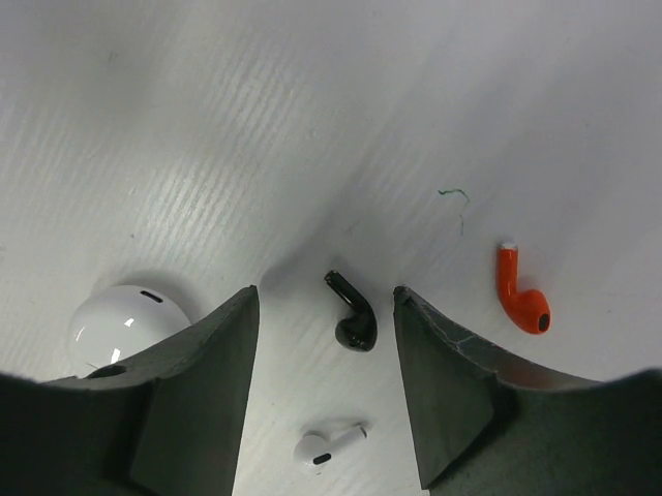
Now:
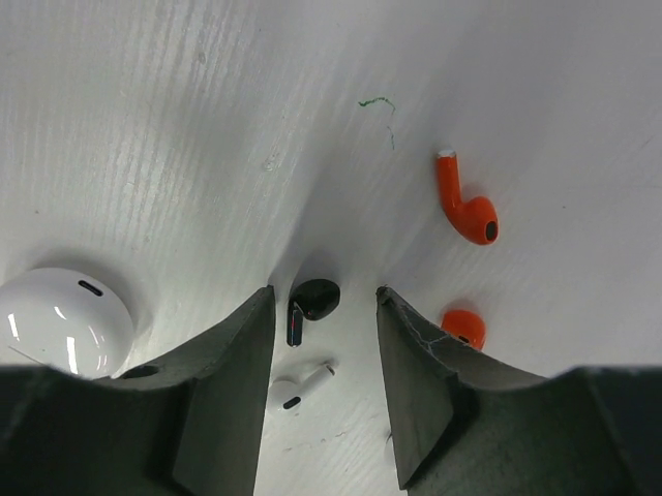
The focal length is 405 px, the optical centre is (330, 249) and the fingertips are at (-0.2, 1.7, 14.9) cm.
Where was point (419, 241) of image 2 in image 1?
[470, 320]
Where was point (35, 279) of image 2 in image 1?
[115, 294]
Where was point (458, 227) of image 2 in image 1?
[511, 314]
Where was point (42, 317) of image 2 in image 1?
[112, 330]
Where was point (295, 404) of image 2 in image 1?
[325, 461]
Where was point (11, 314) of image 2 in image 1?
[84, 327]
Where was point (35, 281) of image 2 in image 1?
[115, 296]
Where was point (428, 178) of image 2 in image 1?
[489, 266]
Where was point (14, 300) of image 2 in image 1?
[93, 310]
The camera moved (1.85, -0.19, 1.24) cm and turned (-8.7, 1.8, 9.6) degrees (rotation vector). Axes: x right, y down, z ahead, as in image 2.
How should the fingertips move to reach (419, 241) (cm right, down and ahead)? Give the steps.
In image 1: (470, 320)
Lens distortion: small
With the camera's turn undone = (470, 320) rotated by (8.7, -1.8, -9.6) degrees = (459, 235)
Parallax in x = 459 - 419 = 40 px
Pixels from centre = 459 - 330 = 129 px
Depth = (focal length × move right - pixels from centre × move ahead) / parallax = (405 × 1.85 - 129 × 1.24) / 40 = (749.25 - 159.96) / 40 = 589.29 / 40 = 14.7 cm
Right of the camera = (x - centre x) × depth / focal length = (419 - 330) × 14.7 / 405 = 3.2 cm
Down from the camera = (y - centre y) × depth / focal length = (241 - 249) × 14.7 / 405 = -0.3 cm
Offset = (right, down, depth) - fingertips = (3.2, -0.3, 14.7) - (-0.2, 1.7, 14.9) = (3.4, -2.0, -0.2) cm
Between the fingers? maybe
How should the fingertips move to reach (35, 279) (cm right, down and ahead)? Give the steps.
In image 1: (115, 294)
Lens distortion: small
With the camera's turn undone = (115, 294) rotated by (8.7, -1.8, -9.6) degrees = (107, 269)
Parallax in x = 107 - 35 = 72 px
Pixels from centre = 107 - 330 = -223 px
Depth = (focal length × move right - pixels from centre × move ahead) / parallax = (405 × 1.85 - (-223) × 1.24) / 72 = (749.25 - (-276.52)) / 72 = 1025.77 / 72 = 14.2 cm
Right of the camera ≈ -10.5 cm
Down from the camera ≈ 1.1 cm
Offset = (right, down, depth) - fingertips = (-10.5, 1.1, 14.2) - (-0.2, 1.7, 14.9) = (-10.3, -0.6, -0.7) cm
Between the fingers? no
